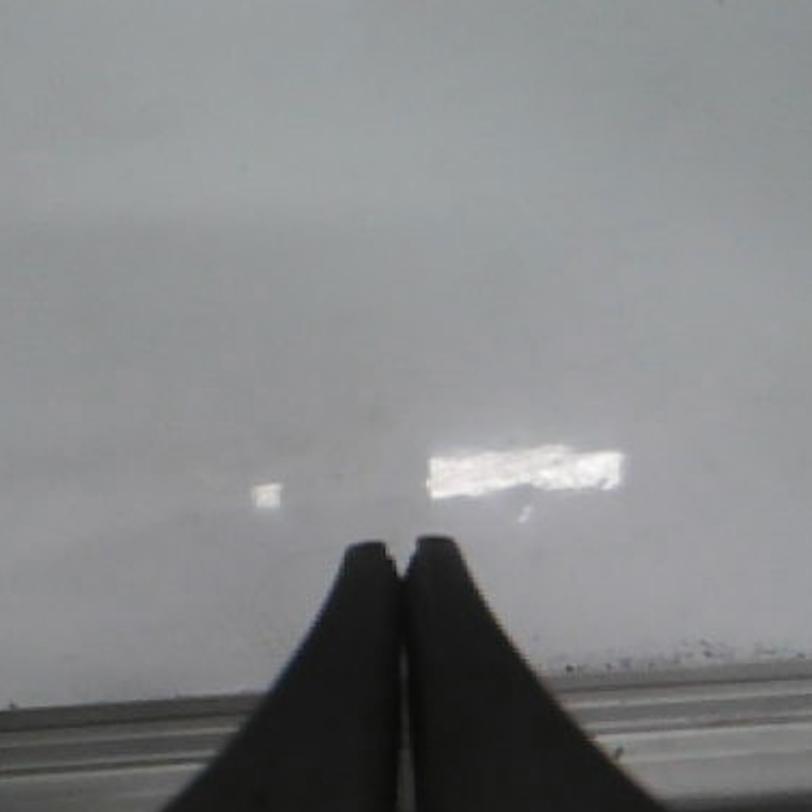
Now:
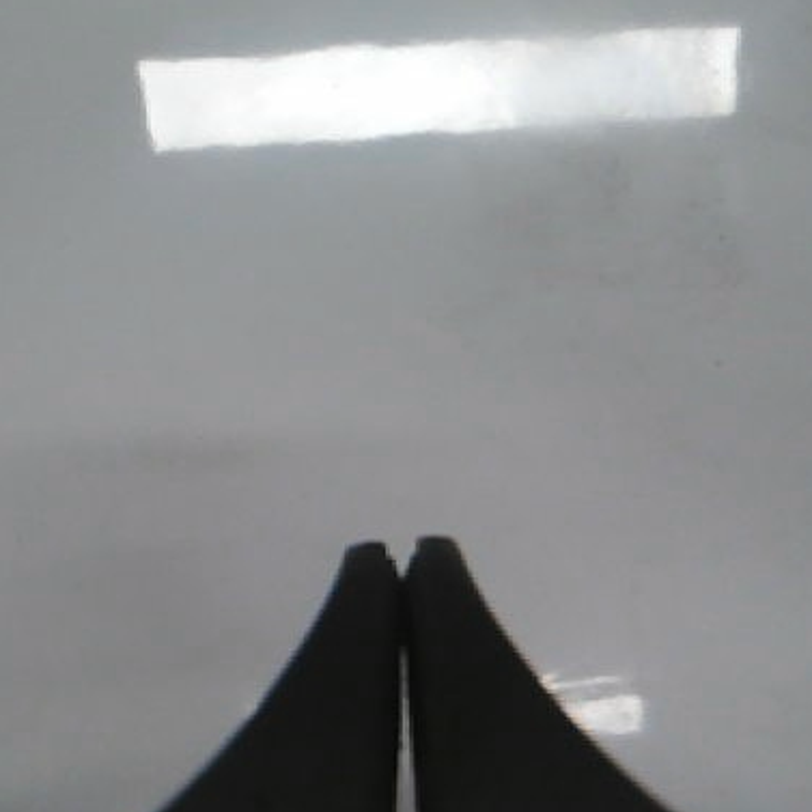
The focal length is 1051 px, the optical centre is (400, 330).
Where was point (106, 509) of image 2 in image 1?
[25, 197]
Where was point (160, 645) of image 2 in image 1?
[99, 342]
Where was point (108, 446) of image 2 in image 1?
[21, 127]
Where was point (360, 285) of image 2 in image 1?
out of view
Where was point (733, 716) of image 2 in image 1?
[725, 394]
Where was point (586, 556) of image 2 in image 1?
[568, 234]
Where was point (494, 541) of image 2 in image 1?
[465, 221]
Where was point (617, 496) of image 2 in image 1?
[603, 167]
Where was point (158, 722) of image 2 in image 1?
[103, 422]
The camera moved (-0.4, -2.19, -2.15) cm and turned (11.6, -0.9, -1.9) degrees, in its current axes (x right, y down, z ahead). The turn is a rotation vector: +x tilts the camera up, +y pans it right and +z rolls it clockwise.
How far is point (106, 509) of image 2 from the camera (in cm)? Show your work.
Same point in image 1: (25, 197)
Lens distortion: small
With the camera's turn undone = (25, 197) rotated by (-11.6, 0.9, 1.9) degrees = (47, 399)
Shift in y = 399 - 509 = -110 px
Pixels from centre = 399 - 330 = 69 px
Depth = (focal length * move down - pixels from centre * move ahead) / shift = (1051 * (-2.19) - 69 * (-2.15)) / (-110) = (-2301.69 - (-148.35)) / (-110) = -2153.34 / (-110) = 19.6 cm
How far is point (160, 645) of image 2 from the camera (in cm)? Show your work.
Same point in image 1: (99, 342)
Lens distortion: small
With the camera's turn undone = (99, 342) rotated by (-11.6, 0.9, 1.9) degrees = (107, 548)
Shift in y = 548 - 645 = -97 px
Pixels from centre = 548 - 330 = 218 px
Depth = (focal length * move down - pixels from centre * move ahead) / shift = (1051 * (-2.19) - 218 * (-2.15)) / (-97) = (-2301.69 - (-468.7)) / (-97) = -1832.99 / (-97) = 18.9 cm
